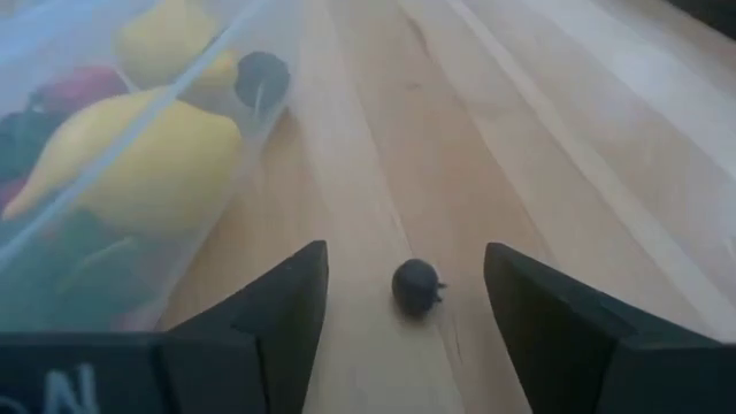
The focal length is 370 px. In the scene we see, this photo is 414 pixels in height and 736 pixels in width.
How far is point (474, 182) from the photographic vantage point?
159mm

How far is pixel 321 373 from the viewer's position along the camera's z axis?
0.341ft

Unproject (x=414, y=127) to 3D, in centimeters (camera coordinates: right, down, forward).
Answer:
(2.4, -4.0, 18.7)

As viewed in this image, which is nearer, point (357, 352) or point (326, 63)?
point (357, 352)

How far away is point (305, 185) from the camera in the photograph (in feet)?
0.516

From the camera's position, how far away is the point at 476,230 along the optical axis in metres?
0.140

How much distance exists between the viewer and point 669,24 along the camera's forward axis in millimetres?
254

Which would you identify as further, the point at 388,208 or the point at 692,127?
the point at 692,127

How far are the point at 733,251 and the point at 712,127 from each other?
0.087 m

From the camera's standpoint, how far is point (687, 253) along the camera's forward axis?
0.438 ft

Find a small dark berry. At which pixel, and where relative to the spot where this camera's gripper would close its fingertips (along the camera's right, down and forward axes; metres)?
(416, 285), offset (0.005, 0.006, 0.007)

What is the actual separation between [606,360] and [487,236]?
0.079 meters

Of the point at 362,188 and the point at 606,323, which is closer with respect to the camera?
the point at 606,323

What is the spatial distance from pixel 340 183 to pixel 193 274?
0.217 ft

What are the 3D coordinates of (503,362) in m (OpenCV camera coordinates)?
(0.039, 0.045, 0.106)

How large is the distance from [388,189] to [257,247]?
0.187 ft

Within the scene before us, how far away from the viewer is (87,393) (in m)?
0.036

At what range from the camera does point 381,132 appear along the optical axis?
18.4 cm
